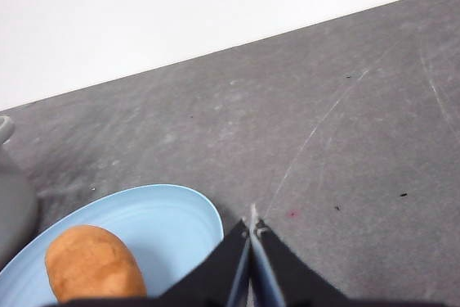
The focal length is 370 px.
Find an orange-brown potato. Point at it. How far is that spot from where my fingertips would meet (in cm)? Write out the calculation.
Where the fingertips would meet: at (251, 227), depth ~ 13.4 cm
Orange-brown potato: at (94, 264), depth ~ 24.2 cm
Ahead = object depth - fingertip depth = 24.2 - 13.4 = 10.8 cm
Right of the fingertips ~ -10.3 cm
Down from the fingertips ~ 4.5 cm
Straight-line distance = sqrt(ahead**2 + right**2 + down**2) = sqrt(10.8**2 + (-10.3)**2 + 4.5**2) = 15.6 cm
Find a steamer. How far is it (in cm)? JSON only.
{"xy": [4, 197], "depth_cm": 33.3}
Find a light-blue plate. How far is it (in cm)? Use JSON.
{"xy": [163, 219], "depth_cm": 34.3}
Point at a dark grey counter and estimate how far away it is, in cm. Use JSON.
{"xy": [368, 116], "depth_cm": 39.8}
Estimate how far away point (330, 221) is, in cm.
29.1
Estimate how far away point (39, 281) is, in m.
0.32
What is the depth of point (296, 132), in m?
0.41
